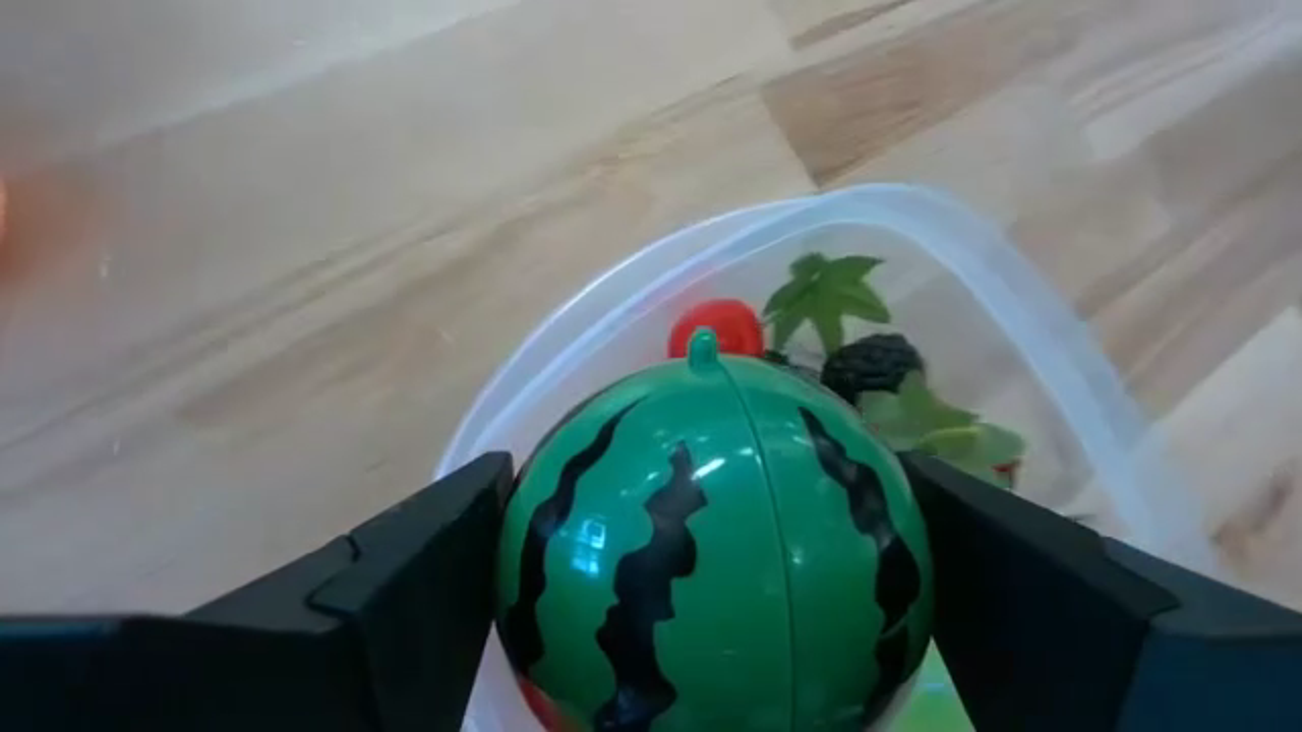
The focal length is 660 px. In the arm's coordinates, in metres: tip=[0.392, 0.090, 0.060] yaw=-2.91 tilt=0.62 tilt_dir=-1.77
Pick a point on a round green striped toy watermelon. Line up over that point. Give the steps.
Round green striped toy watermelon: at (717, 560)
Going straight down, the gripper lands at: (717, 487)
Error right in the picture ≈ -0.013 m
Error up in the picture ≈ -0.009 m
Picture right, in the arm's axes = (cos(yaw), sin(yaw)) = (cos(-2.91), sin(-2.91)) = (-0.973, -0.230)
Picture up, in the arm's axes = (-sin(yaw), cos(yaw)) = (0.230, -0.973)
Move = error right × picture right + error up × picture up = -0.013 × (-0.973, -0.230) + (-0.009) × (0.230, -0.973) = (0.011, 0.012) m
Target = tip + move = (0.392, 0.090) + (0.011, 0.012) = (0.403, 0.102) m
Distance to move = √(0.011² + 0.012²) = 0.016 m
Lined up already (within 0.02 m)? 0.016 < 0.02, so yes
